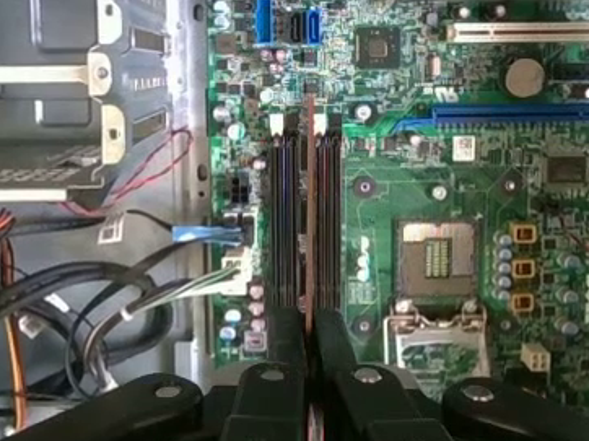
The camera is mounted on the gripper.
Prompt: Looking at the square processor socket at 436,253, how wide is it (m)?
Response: roughly 0.041 meters

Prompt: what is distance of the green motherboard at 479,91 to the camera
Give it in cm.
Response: Maybe 33.1 centimeters.

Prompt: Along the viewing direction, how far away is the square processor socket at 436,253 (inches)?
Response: Its depth is about 13.3 inches.

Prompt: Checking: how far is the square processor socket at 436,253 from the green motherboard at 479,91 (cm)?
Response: Roughly 8.7 centimeters in a straight line.

